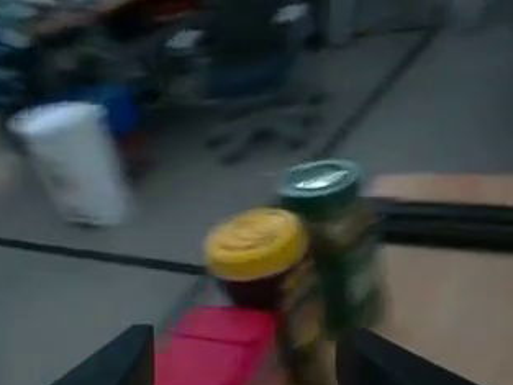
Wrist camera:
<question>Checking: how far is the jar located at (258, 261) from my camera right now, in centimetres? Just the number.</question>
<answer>25.1</answer>
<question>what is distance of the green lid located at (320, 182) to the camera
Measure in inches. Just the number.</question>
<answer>11.3</answer>
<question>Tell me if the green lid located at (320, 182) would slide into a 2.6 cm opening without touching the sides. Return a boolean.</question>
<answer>false</answer>
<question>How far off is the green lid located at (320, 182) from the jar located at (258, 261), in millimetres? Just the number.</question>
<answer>68</answer>
